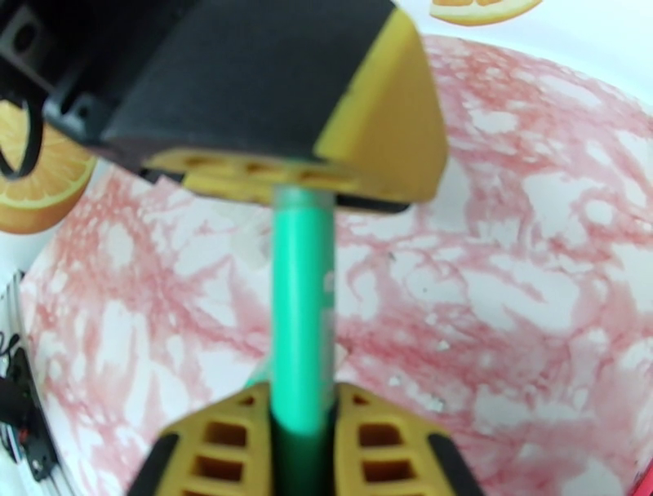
Prompt: Taking the green pen located at (302,319) as the closer one, how much farther is pixel (512,81)? Answer in cm.
Response: 22.5

Prompt: If you measured from the camera, would pixel (132,465) or pixel (450,73) be closer?
Response: pixel (132,465)

Prompt: Camera distance of pixel (556,407)? Answer in cm.
Response: 13.5

Prompt: Pixel (332,413) is how far from the camera? Answer in cm.
Response: 7.0

Prompt: Not the pixel distance, the real one: how far is the green pen located at (302,319) from pixel (512,81)? Answer in cm.
Response: 37.2

